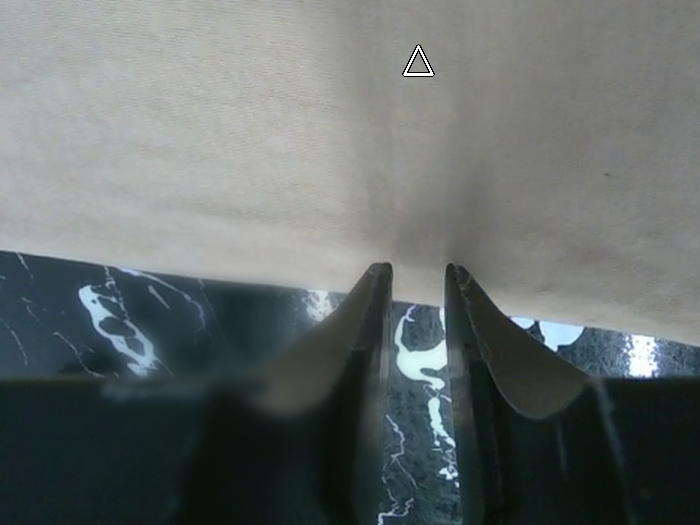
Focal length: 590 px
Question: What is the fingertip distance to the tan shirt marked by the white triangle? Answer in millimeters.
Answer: 54 millimeters

